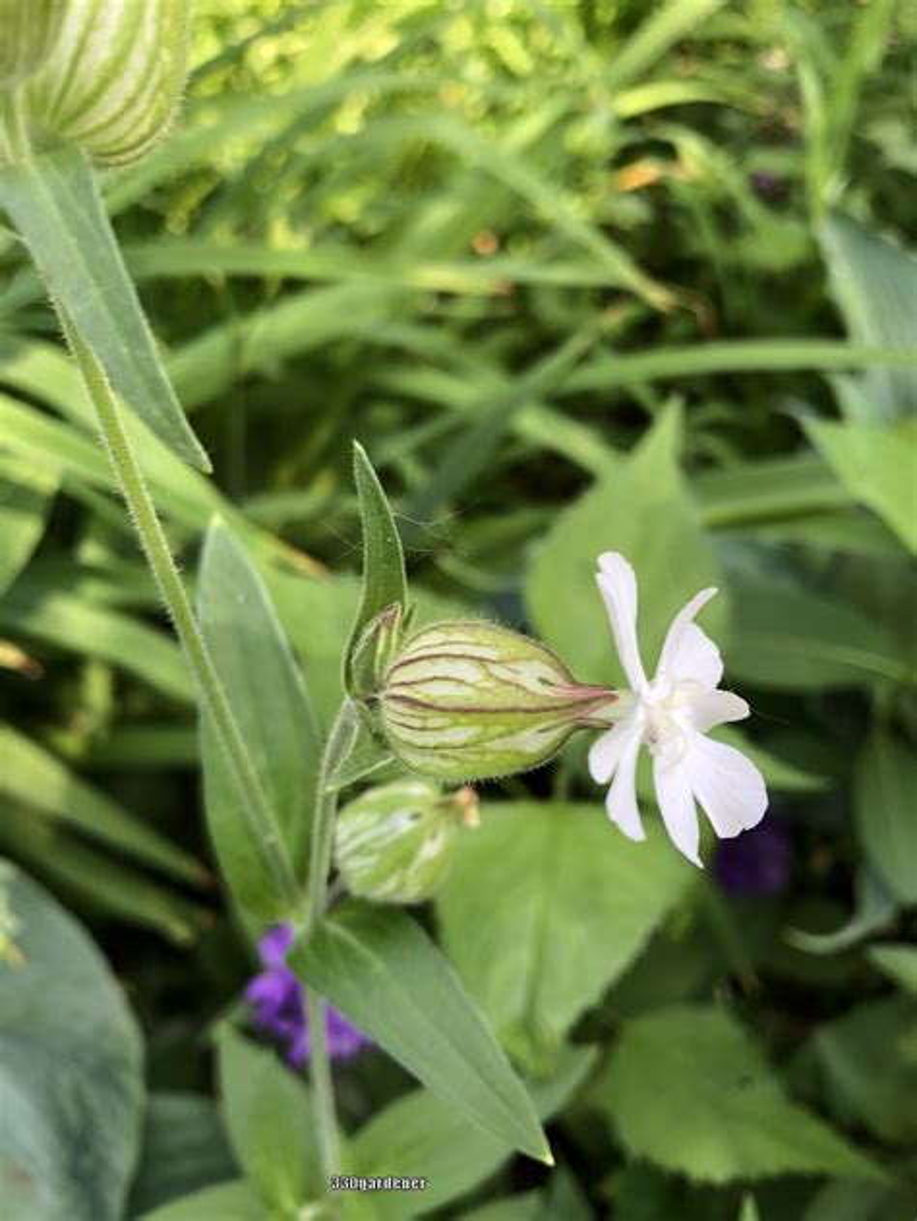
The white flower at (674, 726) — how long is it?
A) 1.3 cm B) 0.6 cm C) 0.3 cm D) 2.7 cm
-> D) 2.7 cm
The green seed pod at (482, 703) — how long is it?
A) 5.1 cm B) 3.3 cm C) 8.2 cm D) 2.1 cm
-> D) 2.1 cm
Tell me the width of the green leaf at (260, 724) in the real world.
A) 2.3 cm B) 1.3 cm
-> B) 1.3 cm
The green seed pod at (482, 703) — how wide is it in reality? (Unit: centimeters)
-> 1.4 cm.
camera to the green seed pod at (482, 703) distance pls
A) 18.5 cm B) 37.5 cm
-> A) 18.5 cm
